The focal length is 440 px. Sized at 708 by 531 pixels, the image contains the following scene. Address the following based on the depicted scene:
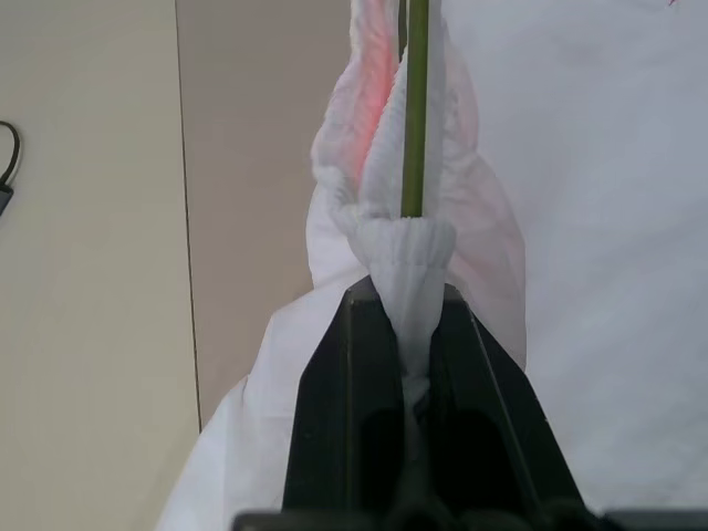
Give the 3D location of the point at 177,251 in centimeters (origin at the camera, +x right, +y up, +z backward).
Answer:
(-12.7, 1.0, -31.3)

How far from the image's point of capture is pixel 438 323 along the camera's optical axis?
0.227 ft

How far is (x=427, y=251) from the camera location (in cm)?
6.7

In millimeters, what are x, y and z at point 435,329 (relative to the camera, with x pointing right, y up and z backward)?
(13, -10, -69)

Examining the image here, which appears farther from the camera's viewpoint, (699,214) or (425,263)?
(699,214)

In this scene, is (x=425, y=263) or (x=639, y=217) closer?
(x=425, y=263)

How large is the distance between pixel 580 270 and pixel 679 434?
0.081m

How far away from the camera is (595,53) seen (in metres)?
0.236

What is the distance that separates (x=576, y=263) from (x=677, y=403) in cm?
7.3

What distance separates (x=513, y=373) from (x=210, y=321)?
252 mm

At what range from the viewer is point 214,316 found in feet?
0.942

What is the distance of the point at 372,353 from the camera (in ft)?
0.206

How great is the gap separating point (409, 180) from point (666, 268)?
18.7cm

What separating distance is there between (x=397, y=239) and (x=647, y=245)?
194mm

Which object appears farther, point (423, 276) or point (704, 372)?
point (704, 372)

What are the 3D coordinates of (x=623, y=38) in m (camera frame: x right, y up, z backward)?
(0.144, 0.121, -0.230)

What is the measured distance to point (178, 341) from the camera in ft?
0.958

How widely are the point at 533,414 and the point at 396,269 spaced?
0.029m

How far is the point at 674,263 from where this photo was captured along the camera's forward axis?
201 millimetres

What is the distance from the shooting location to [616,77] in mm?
230

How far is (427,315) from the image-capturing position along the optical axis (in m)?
0.069
